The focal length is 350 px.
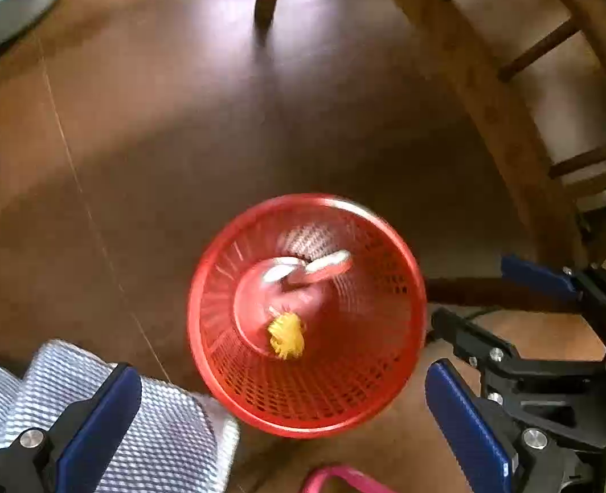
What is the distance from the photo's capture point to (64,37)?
16.79 inches

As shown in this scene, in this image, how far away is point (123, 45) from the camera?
0.45 meters

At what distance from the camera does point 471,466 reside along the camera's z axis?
70mm

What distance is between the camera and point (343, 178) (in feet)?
1.62

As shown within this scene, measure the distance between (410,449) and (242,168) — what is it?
1.605 feet

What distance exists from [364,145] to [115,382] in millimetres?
488

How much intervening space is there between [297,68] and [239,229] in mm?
352

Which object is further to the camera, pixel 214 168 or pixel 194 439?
pixel 214 168

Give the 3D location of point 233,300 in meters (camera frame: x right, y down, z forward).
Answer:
(-0.069, 0.054, 0.346)

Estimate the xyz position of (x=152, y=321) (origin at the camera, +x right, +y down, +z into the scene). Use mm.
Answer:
(-193, 95, 416)

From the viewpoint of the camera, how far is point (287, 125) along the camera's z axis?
486 mm

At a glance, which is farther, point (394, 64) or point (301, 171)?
point (394, 64)

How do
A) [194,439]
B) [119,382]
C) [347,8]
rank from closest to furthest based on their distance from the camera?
[119,382] < [194,439] < [347,8]

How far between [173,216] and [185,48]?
276 millimetres

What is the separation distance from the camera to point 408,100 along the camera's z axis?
538mm

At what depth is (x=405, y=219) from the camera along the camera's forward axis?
0.51 m

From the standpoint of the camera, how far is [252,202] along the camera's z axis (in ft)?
1.52

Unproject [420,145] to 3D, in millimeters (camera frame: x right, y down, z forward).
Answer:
(189, -164, 530)

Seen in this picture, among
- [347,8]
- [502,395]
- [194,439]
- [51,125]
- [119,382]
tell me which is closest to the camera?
[119,382]

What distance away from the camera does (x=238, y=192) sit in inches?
18.10

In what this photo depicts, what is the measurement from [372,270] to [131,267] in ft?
0.99

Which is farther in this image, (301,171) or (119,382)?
(301,171)

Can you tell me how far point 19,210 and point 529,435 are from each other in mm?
577
